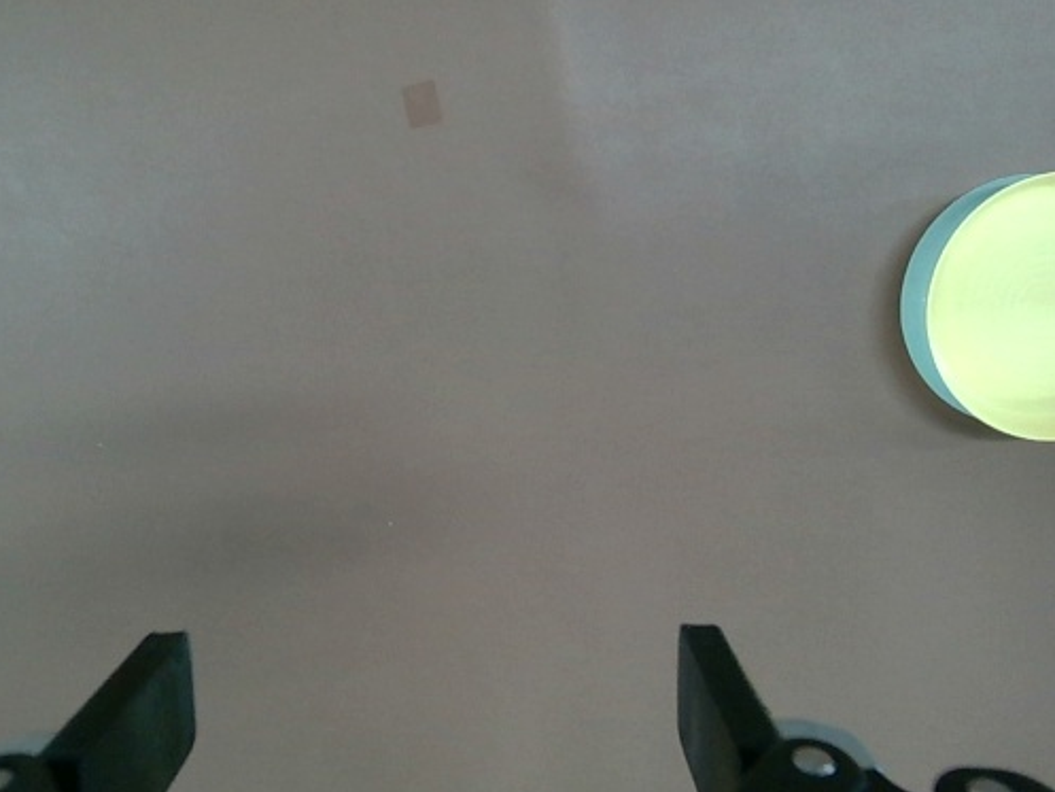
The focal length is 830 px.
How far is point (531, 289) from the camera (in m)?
0.590
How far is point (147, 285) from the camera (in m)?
0.593
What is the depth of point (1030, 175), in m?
0.577
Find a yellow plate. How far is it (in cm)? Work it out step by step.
Position in the image: (1047, 281)
Edges: (1045, 175), (1045, 438)
Size in pixels = 438 - 175 = 263 px
Physical size: about 18.4 cm
Distance from the camera = focal length * physical size / size in pixels = 830 * 18.4 / 263 = 58.1 cm
